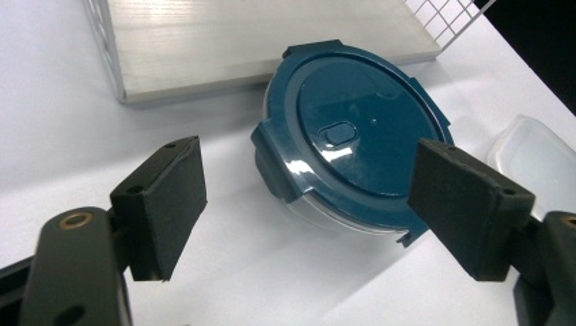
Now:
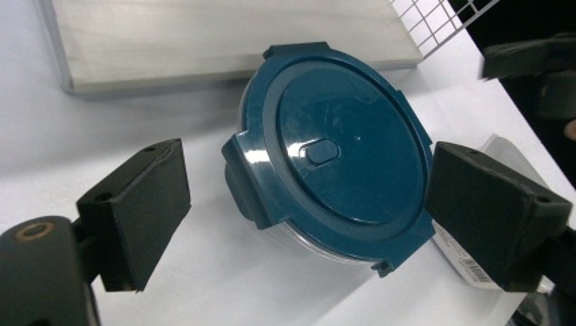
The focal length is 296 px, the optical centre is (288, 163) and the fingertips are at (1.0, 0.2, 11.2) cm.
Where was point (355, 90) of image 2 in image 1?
[369, 79]
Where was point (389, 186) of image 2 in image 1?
[407, 163]
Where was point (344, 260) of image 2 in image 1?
[370, 230]
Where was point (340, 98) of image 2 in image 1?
[355, 87]
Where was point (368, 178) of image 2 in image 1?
[386, 156]
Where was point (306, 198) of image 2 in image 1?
[327, 174]
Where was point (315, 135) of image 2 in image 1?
[333, 119]
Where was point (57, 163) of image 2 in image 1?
[114, 161]
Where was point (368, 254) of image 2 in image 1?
[392, 223]
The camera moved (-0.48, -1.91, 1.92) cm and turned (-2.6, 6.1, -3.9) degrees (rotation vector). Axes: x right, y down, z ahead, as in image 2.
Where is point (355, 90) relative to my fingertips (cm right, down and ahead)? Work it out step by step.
In image 1: (369, 79)
Lens distortion: small
Without the rotation = (369, 79) rotated by (2.6, -6.1, 3.9) degrees = (343, 71)
Parallax in y = 71 - 90 = -19 px
Pixels from centre = 71 - 163 = -92 px
Depth = (focal length × move down - pixels from centre × move ahead) / parallax = (296 × (-1.91) - (-92) × 1.92) / (-19) = (-565.36 - (-176.64)) / (-19) = -388.72 / (-19) = 20.5 cm
Right of the camera = (x - centre x) × depth / focal length = (355 - 288) × 20.5 / 296 = 4.6 cm
Down from the camera = (y - centre y) × depth / focal length = (90 - 163) × 20.5 / 296 = -5.1 cm
From the fingertips = (right, down, depth) - fingertips = (4.6, -5.1, 20.5) - (1.0, 0.2, 11.2) = (3.6, -5.3, 9.3) cm
Would the fingertips close on that exact spot? no
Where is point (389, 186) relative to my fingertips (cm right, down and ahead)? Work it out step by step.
In image 1: (407, 163)
Lens distortion: small
Without the rotation = (407, 163) rotated by (2.6, -6.1, 3.9) degrees = (372, 157)
Parallax in y = 157 - 186 = -29 px
Pixels from centre = 157 - 163 = -6 px
Depth = (focal length × move down - pixels from centre × move ahead) / parallax = (296 × (-1.91) - (-6) × 1.92) / (-29) = (-565.36 - (-11.52)) / (-29) = -553.84 / (-29) = 19.1 cm
Right of the camera = (x - centre x) × depth / focal length = (389 - 288) × 19.1 / 296 = 6.5 cm
Down from the camera = (y - centre y) × depth / focal length = (186 - 163) × 19.1 / 296 = 1.5 cm
From the fingertips = (right, down, depth) - fingertips = (6.5, 1.5, 19.1) - (1.0, 0.2, 11.2) = (5.5, 1.3, 7.9) cm
Would the fingertips close on that exact spot? no
